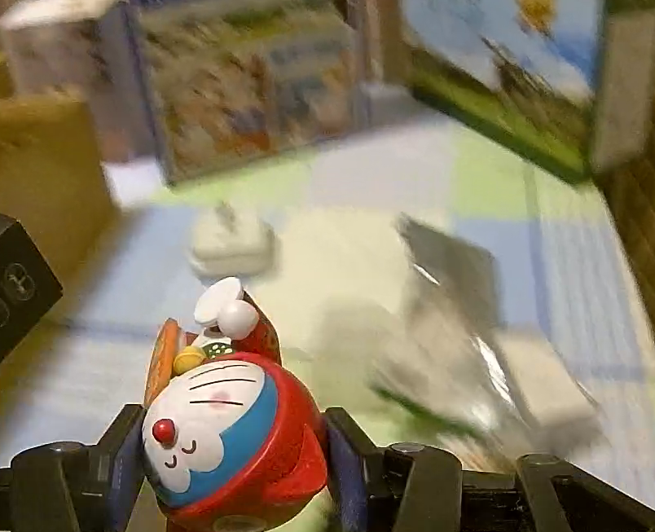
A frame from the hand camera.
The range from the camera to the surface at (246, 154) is 61.2 cm.
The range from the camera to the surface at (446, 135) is 65.3 cm.
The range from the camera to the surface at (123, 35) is 57.0 cm.
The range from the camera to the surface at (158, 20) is 49.6 cm.
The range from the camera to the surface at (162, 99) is 54.1 cm.
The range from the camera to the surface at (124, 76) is 58.7 cm.
